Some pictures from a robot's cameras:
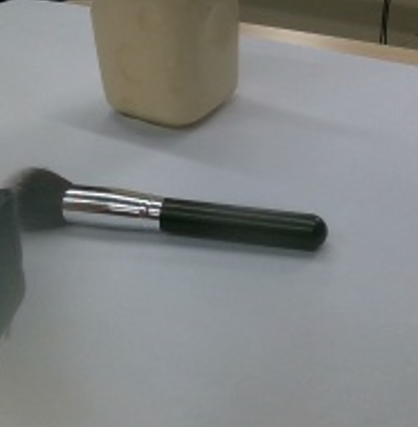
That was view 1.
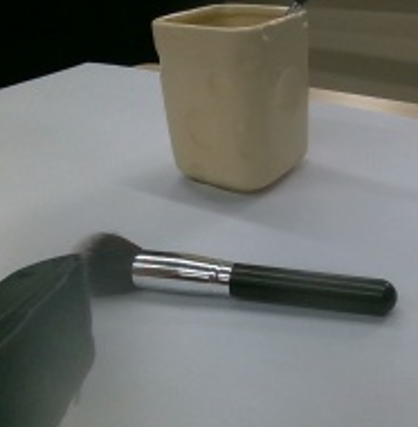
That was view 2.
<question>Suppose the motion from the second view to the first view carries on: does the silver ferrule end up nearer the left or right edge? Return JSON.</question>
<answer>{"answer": "left"}</answer>
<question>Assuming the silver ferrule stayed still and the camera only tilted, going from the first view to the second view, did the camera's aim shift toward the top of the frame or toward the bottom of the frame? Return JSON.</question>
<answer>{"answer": "toward the top of the frame"}</answer>
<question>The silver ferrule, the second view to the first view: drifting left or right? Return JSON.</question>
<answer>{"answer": "left"}</answer>
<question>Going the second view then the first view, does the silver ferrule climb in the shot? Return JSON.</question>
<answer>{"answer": "yes"}</answer>
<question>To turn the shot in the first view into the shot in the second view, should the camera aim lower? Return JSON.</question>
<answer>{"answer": "no"}</answer>
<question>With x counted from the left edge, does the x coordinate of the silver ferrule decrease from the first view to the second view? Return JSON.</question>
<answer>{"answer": "no"}</answer>
